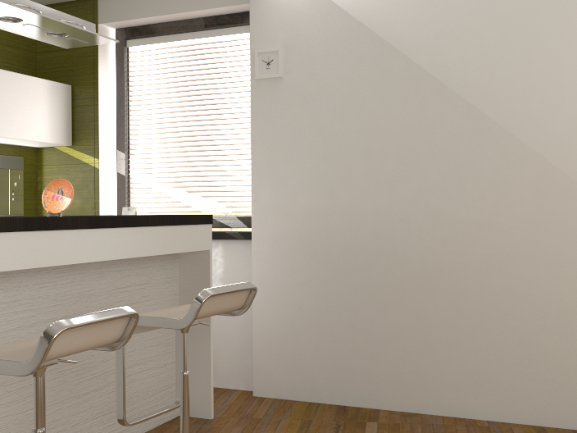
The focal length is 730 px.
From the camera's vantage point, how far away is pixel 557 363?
382 centimetres

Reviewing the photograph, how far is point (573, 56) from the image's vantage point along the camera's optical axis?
3.77 m

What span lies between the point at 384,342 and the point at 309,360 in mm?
488

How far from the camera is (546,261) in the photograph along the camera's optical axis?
3.84 meters

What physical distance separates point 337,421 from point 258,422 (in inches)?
16.9

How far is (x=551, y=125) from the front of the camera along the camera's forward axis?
3.82 m

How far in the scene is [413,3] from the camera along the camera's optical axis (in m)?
4.10

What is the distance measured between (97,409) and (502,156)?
2.45 m

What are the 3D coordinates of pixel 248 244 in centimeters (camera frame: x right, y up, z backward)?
(-25, -18, -466)

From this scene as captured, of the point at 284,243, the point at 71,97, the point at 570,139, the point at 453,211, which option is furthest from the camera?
the point at 71,97

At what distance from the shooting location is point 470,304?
400 cm

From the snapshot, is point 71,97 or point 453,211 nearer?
point 453,211

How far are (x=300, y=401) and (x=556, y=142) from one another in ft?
6.87

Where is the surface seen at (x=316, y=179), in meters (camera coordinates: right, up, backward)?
(0.17, 0.22, -4.35)

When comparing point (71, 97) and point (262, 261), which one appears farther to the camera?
point (71, 97)

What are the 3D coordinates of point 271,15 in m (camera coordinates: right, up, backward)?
(-0.10, 1.23, -4.46)

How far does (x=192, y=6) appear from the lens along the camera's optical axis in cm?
481

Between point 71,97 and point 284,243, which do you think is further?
point 71,97

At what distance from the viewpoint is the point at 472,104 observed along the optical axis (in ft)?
13.1

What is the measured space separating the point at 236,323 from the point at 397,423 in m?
1.28

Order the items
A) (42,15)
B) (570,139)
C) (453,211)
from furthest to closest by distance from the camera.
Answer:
1. (453,211)
2. (570,139)
3. (42,15)

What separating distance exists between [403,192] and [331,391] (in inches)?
49.5

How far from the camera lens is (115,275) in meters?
3.58
